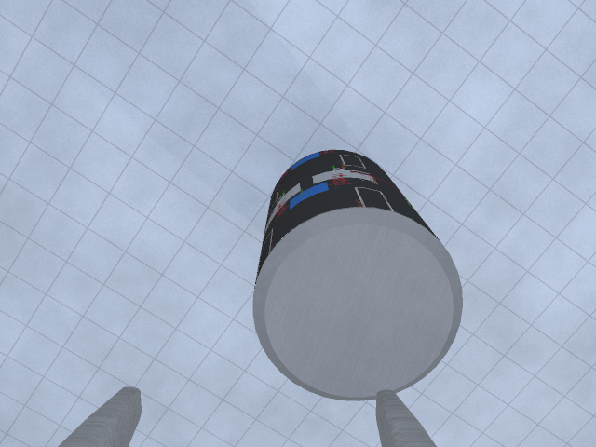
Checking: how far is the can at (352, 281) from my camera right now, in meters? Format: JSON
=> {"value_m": 0.173}
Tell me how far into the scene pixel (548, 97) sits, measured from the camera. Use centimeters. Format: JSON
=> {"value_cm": 27.7}
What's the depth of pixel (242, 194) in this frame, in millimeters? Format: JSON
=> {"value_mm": 290}
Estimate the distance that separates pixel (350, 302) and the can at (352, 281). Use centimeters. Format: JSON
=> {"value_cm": 0.7}
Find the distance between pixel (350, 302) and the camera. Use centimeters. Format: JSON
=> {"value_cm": 17.4}
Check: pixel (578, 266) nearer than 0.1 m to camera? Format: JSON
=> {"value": false}
